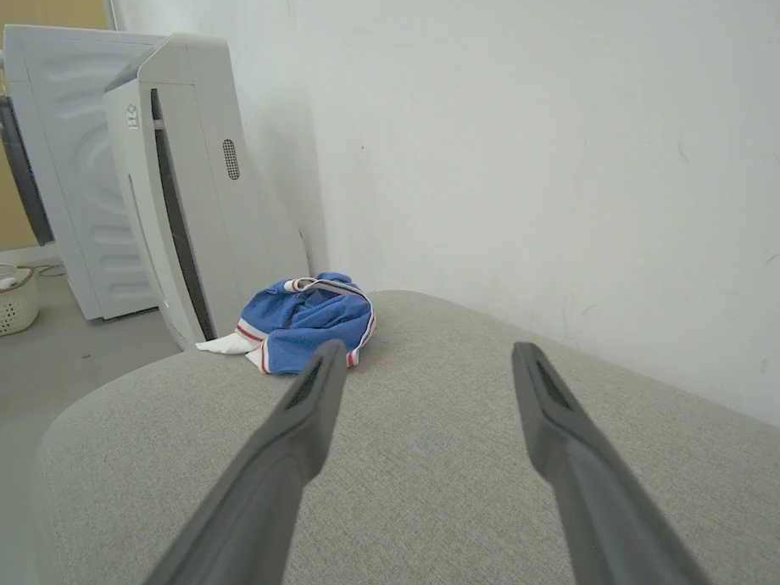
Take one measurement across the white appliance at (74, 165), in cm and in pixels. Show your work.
Physical size ≈ 79.7 cm
Edge pixels: (73, 292), (77, 29)
Size in pixels = √((77 - 73)² + (292 - 29)²) = 263 px
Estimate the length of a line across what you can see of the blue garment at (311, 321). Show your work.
Physical size ≈ 15.6 cm
Edge pixels: (236, 330), (374, 315)
Size in pixels = √((374 - 236)² + (330 - 315)²) = 139 px
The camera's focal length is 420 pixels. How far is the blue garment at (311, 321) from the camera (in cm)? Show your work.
Distance = focal length × physical size / size in pixels = 420 × 15.6 / 139 = 47.1 cm
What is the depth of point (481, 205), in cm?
72.8
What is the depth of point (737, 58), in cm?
42.5
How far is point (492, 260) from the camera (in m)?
0.746
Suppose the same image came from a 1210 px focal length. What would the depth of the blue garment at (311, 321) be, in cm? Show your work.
Distance = focal length × physical size / size in pixels = 1210 × 15.6 / 139 = 135.8 cm
